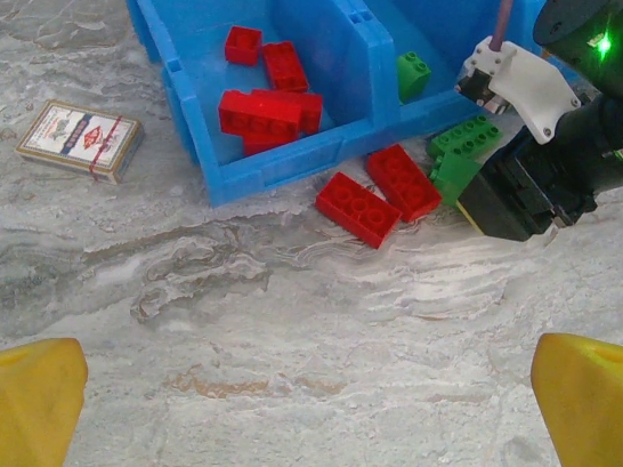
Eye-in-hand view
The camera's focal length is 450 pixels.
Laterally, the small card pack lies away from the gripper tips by 19.2 centimeters left.
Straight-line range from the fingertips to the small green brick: 38.4 centimeters.
